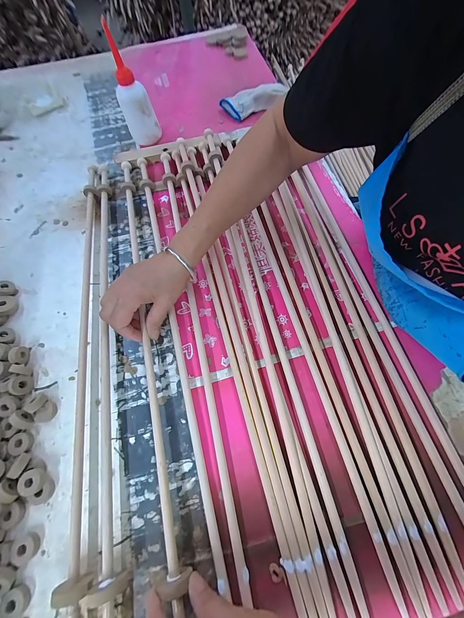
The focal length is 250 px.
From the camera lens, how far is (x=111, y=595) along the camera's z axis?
24.8cm

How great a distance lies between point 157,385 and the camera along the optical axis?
348 mm

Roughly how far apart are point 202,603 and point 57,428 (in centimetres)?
25.0

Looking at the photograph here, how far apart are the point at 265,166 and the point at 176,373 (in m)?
0.304

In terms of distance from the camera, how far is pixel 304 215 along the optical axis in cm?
43.9

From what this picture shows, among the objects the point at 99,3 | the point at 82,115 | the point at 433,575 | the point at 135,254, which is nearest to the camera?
the point at 433,575

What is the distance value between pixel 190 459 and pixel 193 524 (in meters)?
0.062

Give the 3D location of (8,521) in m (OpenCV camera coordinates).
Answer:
(-0.249, 0.237, 0.296)

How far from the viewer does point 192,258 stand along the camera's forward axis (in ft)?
1.076

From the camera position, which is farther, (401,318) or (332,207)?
(332,207)

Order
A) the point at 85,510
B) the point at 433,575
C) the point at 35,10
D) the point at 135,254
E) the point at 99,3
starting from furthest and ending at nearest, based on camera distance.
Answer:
1. the point at 99,3
2. the point at 35,10
3. the point at 135,254
4. the point at 85,510
5. the point at 433,575

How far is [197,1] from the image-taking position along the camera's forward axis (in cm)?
101.9

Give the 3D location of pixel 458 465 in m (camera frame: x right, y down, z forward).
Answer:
(0.260, 0.178, 0.283)

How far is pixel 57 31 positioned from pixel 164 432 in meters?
1.520

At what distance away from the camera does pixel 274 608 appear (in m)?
0.249

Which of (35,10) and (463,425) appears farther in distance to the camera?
(35,10)

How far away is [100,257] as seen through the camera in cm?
43.5

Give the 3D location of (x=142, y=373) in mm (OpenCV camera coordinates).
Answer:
(-124, 89, 356)

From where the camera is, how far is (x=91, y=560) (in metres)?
0.282

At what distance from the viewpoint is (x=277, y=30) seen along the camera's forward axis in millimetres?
1157

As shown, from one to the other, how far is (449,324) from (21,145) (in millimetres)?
820

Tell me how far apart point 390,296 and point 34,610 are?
516 mm

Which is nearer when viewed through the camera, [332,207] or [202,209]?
[202,209]
